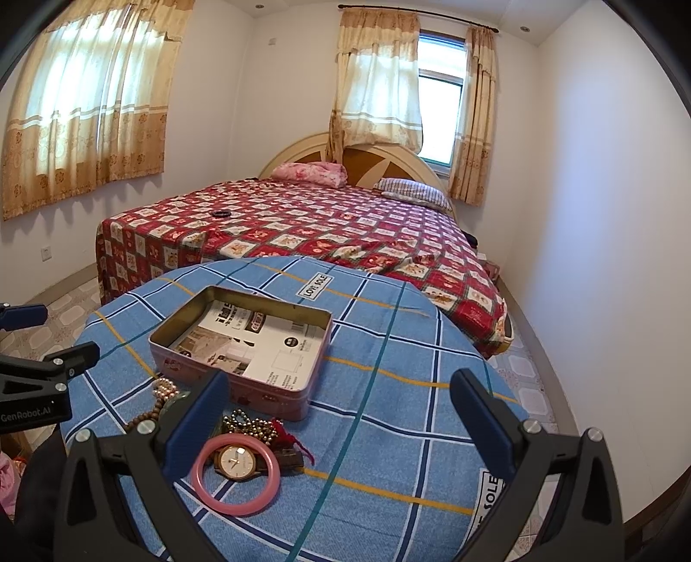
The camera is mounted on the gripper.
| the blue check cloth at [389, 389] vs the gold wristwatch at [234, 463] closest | The gold wristwatch |
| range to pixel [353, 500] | 172 mm |
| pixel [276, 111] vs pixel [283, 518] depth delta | 2062 mm |
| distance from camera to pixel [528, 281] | 1681 mm |
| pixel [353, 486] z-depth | 185 mm |
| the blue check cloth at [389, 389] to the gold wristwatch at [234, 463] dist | 193 mm |
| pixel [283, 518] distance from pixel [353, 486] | 68 mm |
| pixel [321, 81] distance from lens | 1977 mm |
